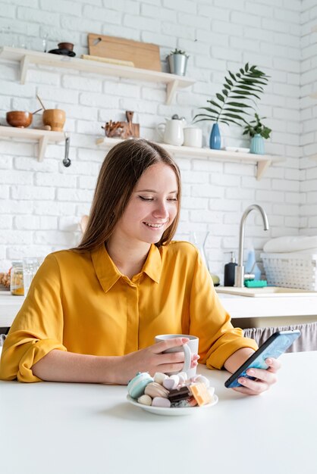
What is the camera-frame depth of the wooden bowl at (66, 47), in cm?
308.4
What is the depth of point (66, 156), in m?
3.184
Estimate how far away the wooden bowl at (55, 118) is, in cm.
306.8
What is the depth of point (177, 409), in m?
0.987
